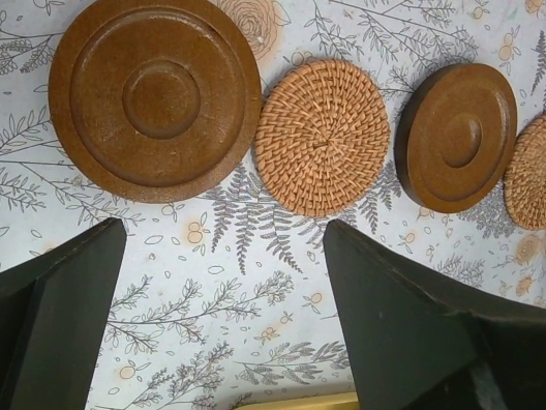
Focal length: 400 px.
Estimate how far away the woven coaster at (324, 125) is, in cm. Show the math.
Real size ≈ 9.7 cm
Opposite edges: (323, 60), (323, 215)
Size in the image = 215 − 60 = 155 px
Depth = focal length × real size / size in the image = 400 × 9.7 / 155 = 25.0 cm
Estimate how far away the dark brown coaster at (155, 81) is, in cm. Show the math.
Real size ≈ 10.7 cm
Opposite edges: (50, 107), (259, 79)
Size in the image = √((259 − 50)² + (107 − 79)²) = 211 px
Depth = focal length × real size / size in the image = 400 × 10.7 / 211 = 20.3 cm
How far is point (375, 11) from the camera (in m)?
0.251
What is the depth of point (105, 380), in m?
0.239
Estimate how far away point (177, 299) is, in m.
0.245
